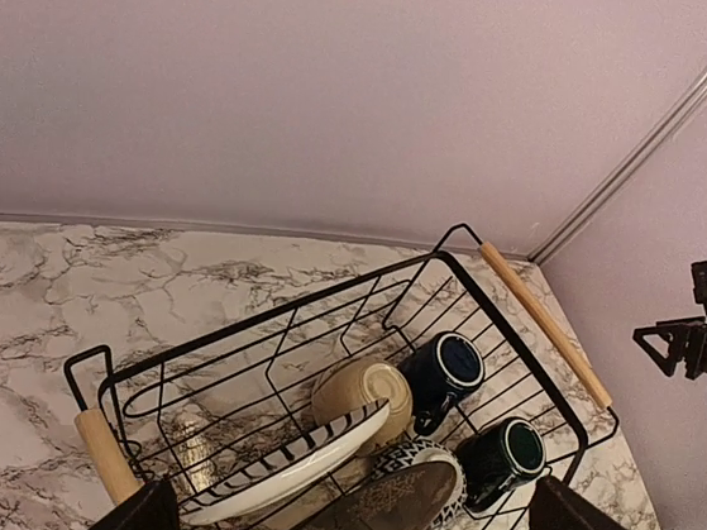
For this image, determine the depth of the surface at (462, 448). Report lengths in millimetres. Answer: The camera is 492 millimetres from the surface at (462, 448).
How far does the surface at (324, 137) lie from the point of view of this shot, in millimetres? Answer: Roughly 546 millimetres.
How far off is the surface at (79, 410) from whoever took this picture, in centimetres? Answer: About 35.0 centimetres.
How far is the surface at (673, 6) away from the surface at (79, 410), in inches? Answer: About 38.4 inches, straight-line.
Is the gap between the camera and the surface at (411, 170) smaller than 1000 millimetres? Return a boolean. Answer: True
